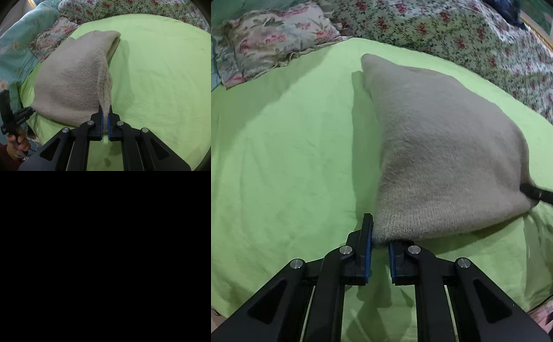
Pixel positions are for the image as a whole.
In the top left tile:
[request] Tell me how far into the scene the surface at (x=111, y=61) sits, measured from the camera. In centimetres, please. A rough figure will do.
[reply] About 19 cm
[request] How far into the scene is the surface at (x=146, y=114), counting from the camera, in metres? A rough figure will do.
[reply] About 0.11 m
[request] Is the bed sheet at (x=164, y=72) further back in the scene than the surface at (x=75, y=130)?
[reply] Yes
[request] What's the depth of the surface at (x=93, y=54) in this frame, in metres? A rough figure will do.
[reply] About 0.14 m
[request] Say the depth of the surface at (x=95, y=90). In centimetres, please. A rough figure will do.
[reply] About 12 cm
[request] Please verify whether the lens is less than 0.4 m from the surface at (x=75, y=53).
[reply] Yes
